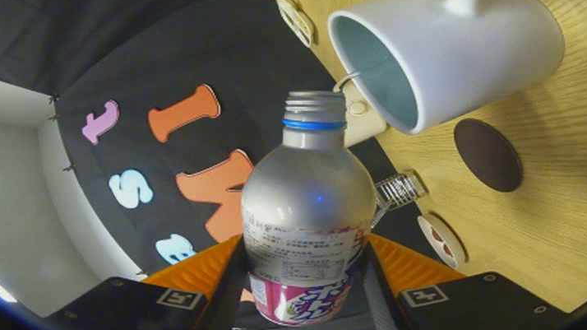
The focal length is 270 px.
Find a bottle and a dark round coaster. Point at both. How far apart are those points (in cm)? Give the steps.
Bottle: pixel (307, 200), depth: about 9.9 cm
Dark round coaster: pixel (483, 146), depth: about 20.3 cm
Gap in the image plane: about 17.0 cm
Depth gap = 20.3 - 9.9 = 10.4 cm
Total distance = sqrt(gap in the image plane^2 + depth gap^2) = sqrt(17.0^2 + 10.4^2) = 19.9 cm
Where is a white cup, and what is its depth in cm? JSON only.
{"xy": [450, 41], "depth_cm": 7.8}
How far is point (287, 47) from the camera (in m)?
0.818
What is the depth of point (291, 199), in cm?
10.0
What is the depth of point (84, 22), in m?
0.665
